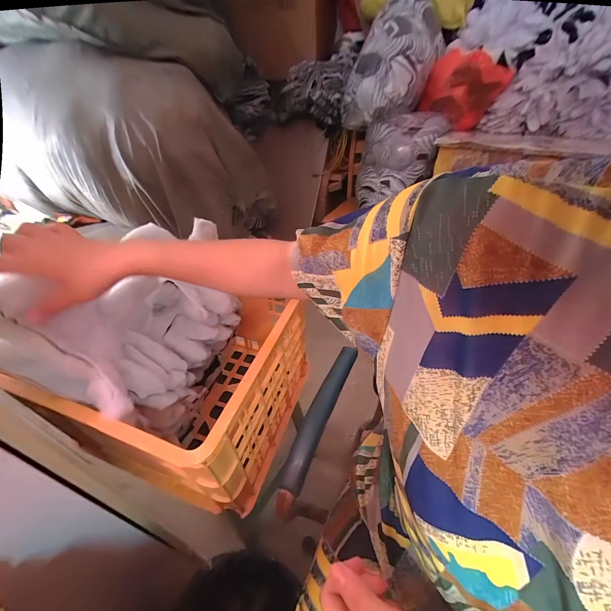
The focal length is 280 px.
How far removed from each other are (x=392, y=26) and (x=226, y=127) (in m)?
0.742

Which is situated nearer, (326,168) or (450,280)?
(450,280)

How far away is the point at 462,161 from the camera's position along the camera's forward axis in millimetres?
1108

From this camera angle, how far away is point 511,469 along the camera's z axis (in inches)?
6.96

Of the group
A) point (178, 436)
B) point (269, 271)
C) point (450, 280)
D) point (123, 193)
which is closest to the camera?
point (450, 280)

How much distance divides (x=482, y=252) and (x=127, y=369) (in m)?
0.432

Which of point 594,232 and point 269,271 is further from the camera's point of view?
point 269,271

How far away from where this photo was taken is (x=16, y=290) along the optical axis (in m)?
0.299

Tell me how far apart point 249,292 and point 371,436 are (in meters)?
0.331

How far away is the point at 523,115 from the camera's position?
1124 millimetres

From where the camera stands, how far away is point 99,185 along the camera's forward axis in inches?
39.37

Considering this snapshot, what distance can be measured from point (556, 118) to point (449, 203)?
144.8 cm

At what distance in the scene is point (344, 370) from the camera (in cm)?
47.3

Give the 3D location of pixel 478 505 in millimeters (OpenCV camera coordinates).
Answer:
(122, 140, 198)

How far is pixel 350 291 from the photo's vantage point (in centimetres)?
27.8

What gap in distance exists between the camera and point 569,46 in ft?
3.342

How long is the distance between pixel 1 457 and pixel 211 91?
1415 millimetres

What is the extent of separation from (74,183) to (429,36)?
4.932 feet

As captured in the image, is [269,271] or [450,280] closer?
[450,280]

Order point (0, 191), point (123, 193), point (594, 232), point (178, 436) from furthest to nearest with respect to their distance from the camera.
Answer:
point (0, 191), point (123, 193), point (178, 436), point (594, 232)

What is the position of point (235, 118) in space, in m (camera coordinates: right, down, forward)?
(-0.381, -1.019, 1.535)

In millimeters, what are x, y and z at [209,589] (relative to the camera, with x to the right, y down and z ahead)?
(-209, 620, 616)

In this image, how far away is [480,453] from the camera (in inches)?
7.48
